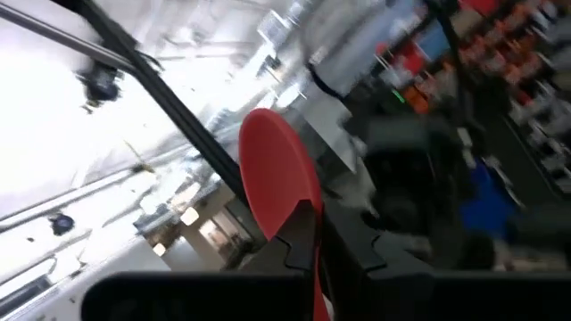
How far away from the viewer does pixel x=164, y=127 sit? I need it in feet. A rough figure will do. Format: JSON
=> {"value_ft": 12}
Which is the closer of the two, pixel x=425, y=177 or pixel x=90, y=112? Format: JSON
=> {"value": "pixel x=425, y=177"}
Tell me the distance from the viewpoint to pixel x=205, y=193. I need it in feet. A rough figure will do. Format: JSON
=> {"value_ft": 16}
